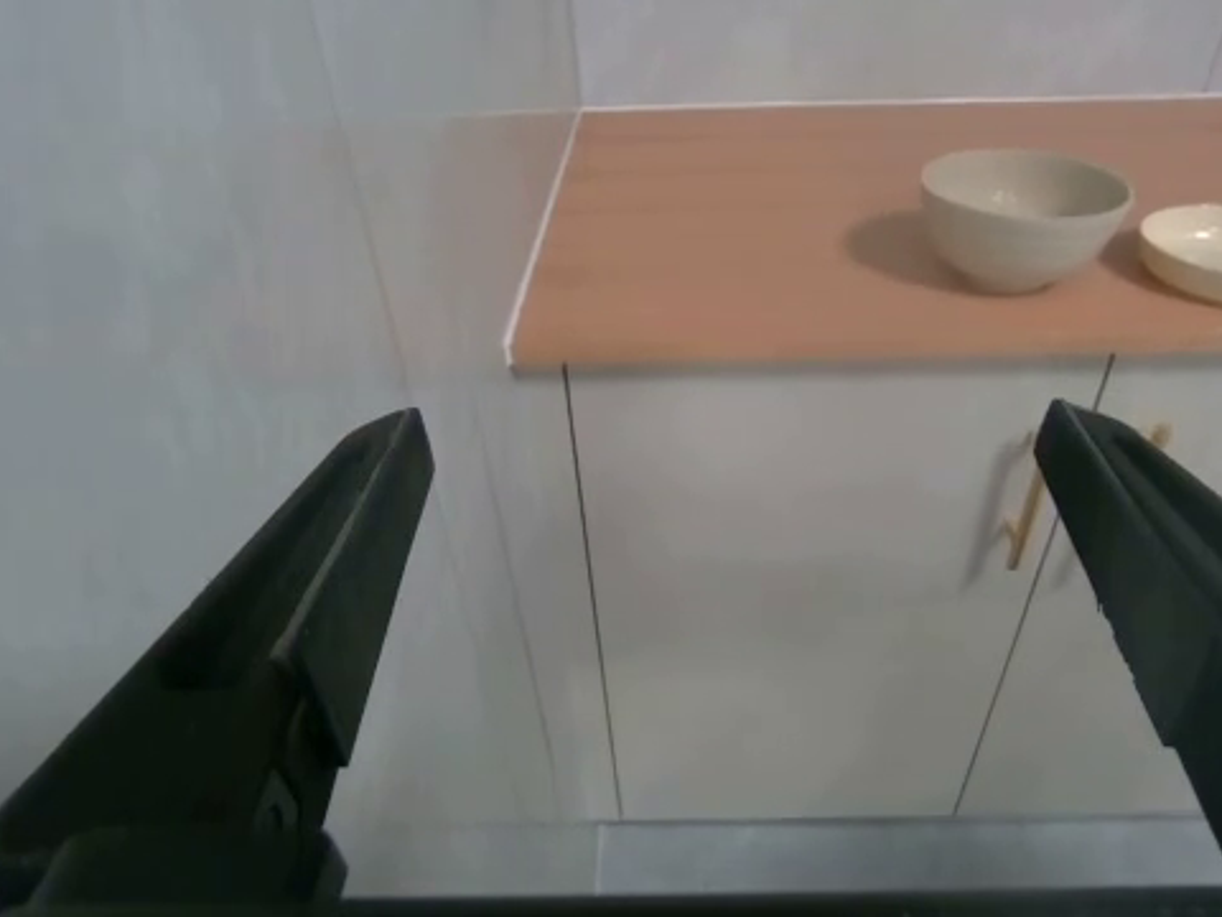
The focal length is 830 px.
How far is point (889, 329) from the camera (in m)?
0.54
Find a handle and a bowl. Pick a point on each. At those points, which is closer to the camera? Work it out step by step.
Handle: at (1017, 531), depth ≈ 65.4 cm
Bowl: at (999, 238), depth ≈ 53.7 cm
Compare the depths: 53.7 < 65.4
Closer: bowl
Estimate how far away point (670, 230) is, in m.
0.66
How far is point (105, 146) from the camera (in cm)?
17.4
